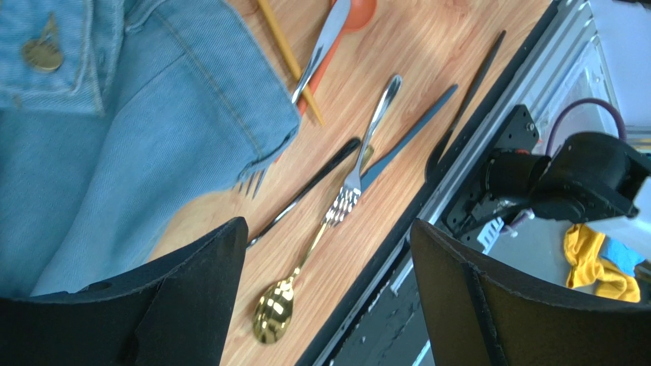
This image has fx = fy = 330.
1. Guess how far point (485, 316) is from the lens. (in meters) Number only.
0.077
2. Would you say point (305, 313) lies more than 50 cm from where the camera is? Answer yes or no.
No
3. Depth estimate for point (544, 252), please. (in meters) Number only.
0.539
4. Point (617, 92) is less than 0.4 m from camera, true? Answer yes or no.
No
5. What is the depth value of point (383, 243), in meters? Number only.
0.373
